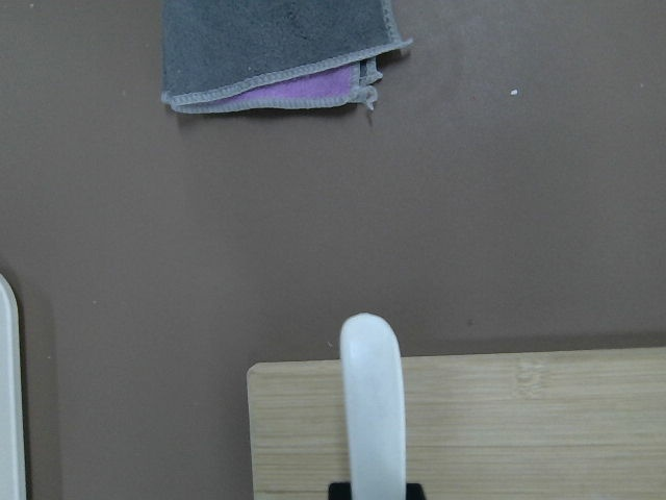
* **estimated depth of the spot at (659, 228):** 24.0 cm.
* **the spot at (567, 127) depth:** 24.8 cm.
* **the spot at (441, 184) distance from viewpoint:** 25.8 cm.
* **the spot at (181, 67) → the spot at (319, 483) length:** 23.7 cm.
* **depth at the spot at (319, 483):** 24.6 cm.
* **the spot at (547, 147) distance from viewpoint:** 25.0 cm.
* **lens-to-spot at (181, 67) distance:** 26.9 cm.
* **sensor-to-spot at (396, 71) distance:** 26.3 cm.
